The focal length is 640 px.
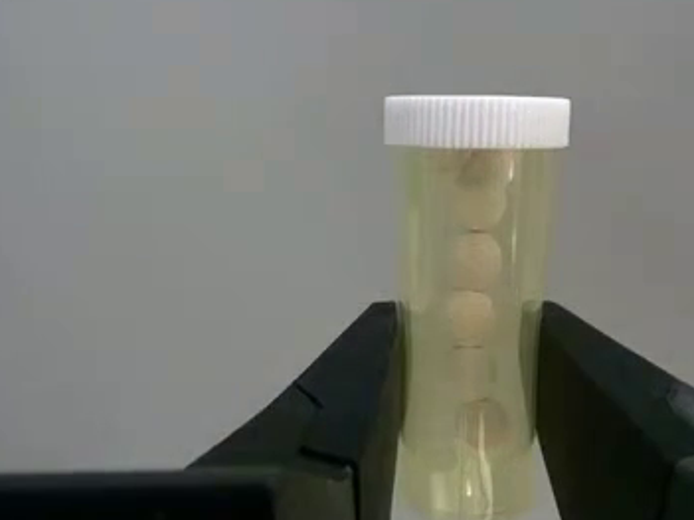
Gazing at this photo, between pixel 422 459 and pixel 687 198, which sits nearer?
pixel 422 459

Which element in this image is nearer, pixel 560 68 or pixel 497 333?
pixel 497 333

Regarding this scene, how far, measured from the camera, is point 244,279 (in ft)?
0.78

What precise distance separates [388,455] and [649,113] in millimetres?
150

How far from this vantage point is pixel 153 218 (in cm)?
25.2

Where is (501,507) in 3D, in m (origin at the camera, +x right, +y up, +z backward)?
(0.023, -0.037, -0.095)

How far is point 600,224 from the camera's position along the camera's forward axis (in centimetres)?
18.8

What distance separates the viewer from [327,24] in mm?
221

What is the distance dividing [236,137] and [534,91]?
0.353ft

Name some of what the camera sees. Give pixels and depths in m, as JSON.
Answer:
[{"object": "yellow-green bottle", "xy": [475, 321], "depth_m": 0.094}]

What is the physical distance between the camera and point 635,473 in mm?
66

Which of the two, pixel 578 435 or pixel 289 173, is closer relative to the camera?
pixel 578 435

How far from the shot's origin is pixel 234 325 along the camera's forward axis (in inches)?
9.40

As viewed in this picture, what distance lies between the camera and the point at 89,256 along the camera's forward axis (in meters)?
0.26

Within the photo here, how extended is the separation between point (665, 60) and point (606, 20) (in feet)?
0.07

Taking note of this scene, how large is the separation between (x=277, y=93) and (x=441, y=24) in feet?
0.21

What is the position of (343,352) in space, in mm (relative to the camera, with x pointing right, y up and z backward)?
(0, -12, -85)

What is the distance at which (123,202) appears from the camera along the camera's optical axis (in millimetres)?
257
